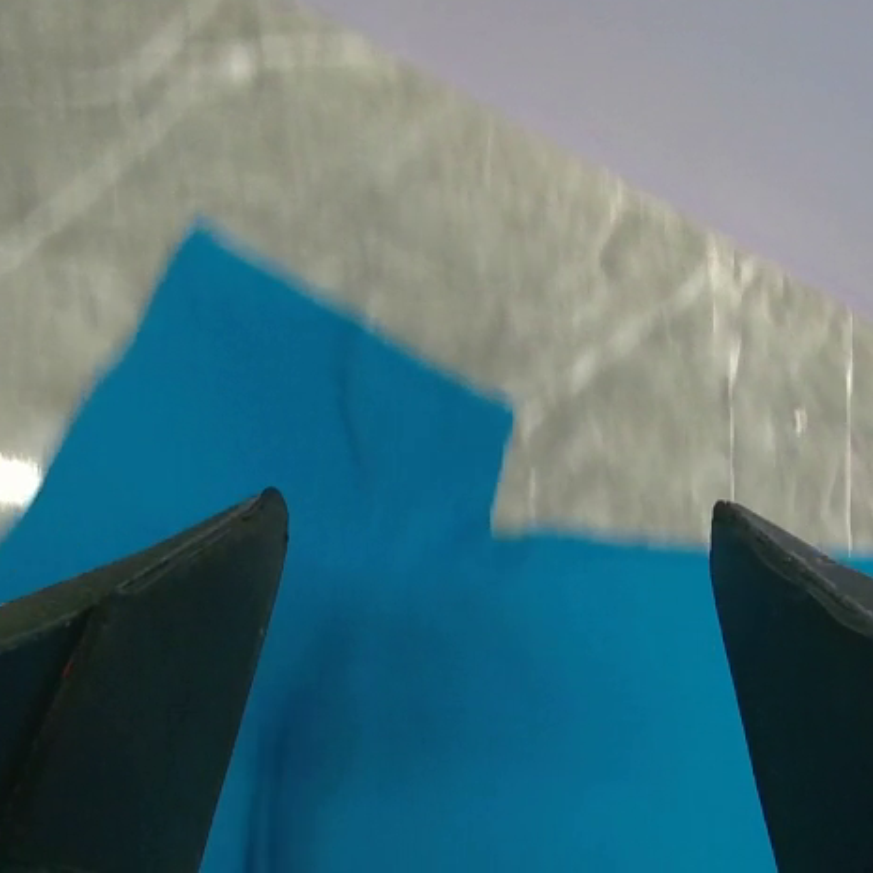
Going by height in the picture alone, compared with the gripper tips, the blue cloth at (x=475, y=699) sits lower.
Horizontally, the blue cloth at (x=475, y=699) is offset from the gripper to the left.
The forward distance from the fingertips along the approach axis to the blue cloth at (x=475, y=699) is 3.9 cm.
